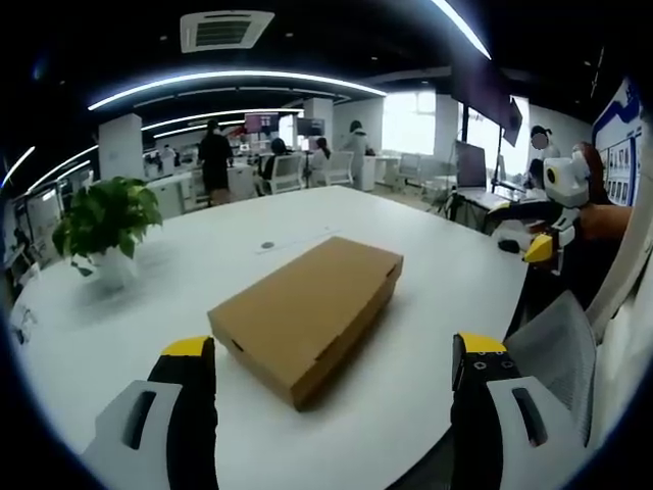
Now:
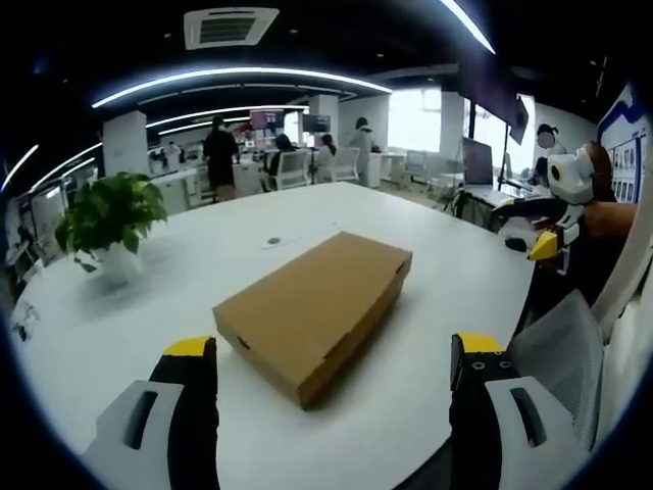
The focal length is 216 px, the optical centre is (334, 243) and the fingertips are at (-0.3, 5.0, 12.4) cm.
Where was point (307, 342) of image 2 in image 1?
[300, 345]
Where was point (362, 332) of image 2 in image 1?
[352, 335]
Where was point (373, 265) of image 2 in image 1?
[364, 269]
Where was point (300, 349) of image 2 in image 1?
[293, 352]
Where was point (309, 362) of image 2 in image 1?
[301, 364]
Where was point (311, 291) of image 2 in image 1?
[303, 295]
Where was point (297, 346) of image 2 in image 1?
[289, 349]
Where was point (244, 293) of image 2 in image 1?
[238, 297]
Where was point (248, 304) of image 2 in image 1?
[242, 308]
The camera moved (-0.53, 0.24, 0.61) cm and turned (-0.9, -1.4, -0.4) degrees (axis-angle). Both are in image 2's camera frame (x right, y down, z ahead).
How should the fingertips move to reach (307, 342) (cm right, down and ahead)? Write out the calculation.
In image 1: (300, 345)
Lens distortion: small
With the camera's turn undone = (300, 345) rotated by (0.9, 1.4, 0.4) degrees = (305, 340)
Shift in x = 305 - 307 = -2 px, too small to triangulate
Depth: about 20.4 cm
Right of the camera: about -2.8 cm
Down from the camera: about 10.2 cm
Offset = (right, down, depth) - fingertips = (-2.8, 10.2, 20.4) - (-0.3, 5.0, 12.4) = (-2.5, 5.2, 8.0) cm
Would closing now pinch that exact spot? no
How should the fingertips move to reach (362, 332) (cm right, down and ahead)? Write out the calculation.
In image 1: (352, 335)
Lens distortion: small
With the camera's turn undone = (352, 335) rotated by (0.9, 1.4, 0.4) degrees = (357, 331)
Shift in x = 357 - 362 = -5 px, too small to triangulate
Depth: about 26.1 cm
Right of the camera: about 3.6 cm
Down from the camera: about 11.5 cm
Offset = (right, down, depth) - fingertips = (3.6, 11.5, 26.1) - (-0.3, 5.0, 12.4) = (3.9, 6.5, 13.7) cm
Would closing now pinch that exact spot? no
